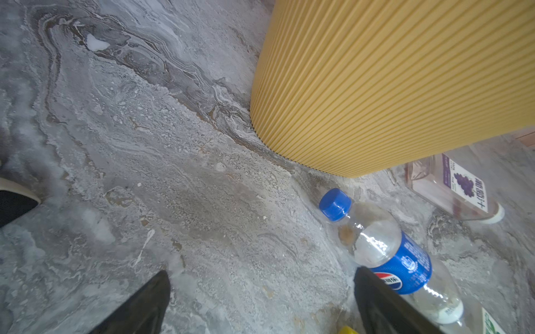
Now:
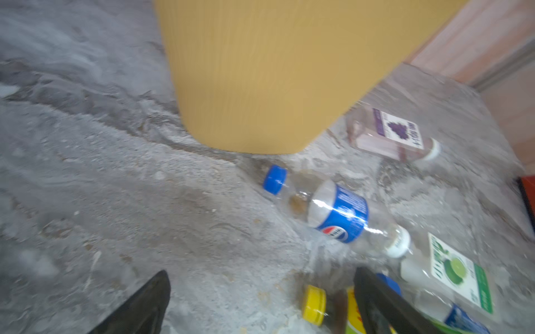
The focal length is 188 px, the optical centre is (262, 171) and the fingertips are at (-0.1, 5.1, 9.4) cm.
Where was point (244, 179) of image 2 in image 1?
[297, 192]
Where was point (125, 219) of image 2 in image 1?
[182, 203]
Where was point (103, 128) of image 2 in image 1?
[176, 105]
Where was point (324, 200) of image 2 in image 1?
[386, 243]
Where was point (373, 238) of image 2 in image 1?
[428, 297]
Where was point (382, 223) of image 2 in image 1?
[444, 286]
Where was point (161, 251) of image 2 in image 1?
[209, 246]
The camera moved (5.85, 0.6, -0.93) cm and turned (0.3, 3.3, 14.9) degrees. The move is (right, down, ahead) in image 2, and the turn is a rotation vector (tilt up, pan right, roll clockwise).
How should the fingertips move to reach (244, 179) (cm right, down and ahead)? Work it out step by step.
In image 1: (297, 192)
Lens distortion: small
Corrected for the turn = (297, 192) rotated by (-0.3, -3.3, -14.9) degrees = (290, 185)
Disparity in x = 290 - 244 = 46 px
Pixels from centre = 290 - 262 = 28 px
Depth = (focal length * move right - pixels from centre * move ahead) / disparity = (188 * 5.85 - 28 * (-0.93)) / 46 = (1099.8 - (-26.04)) / 46 = 1125.84 / 46 = 24.5 cm
Right of the camera: about -2.3 cm
Down from the camera: about 0.9 cm
Offset = (right, down, depth) - fingertips = (-2.3, 0.9, 24.5) - (-0.1, 5.1, 9.4) = (-2.2, -4.2, 15.1) cm
Is that point where the fingertips would close? no
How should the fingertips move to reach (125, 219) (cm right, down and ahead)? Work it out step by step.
In image 1: (182, 203)
Lens distortion: small
Corrected for the turn = (182, 203) rotated by (-0.3, -3.3, -14.9) degrees = (180, 226)
Disparity in x = 180 - 125 = 55 px
Pixels from centre = 180 - 262 = -82 px
Depth = (focal length * move right - pixels from centre * move ahead) / disparity = (188 * 5.85 - (-82) * (-0.93)) / 55 = (1099.8 - 76.26) / 55 = 1023.54 / 55 = 18.6 cm
Right of the camera: about -13.5 cm
Down from the camera: about 4.4 cm
Offset = (right, down, depth) - fingertips = (-13.5, 4.4, 18.6) - (-0.1, 5.1, 9.4) = (-13.4, -0.7, 9.2) cm
Is that point where the fingertips would close? no
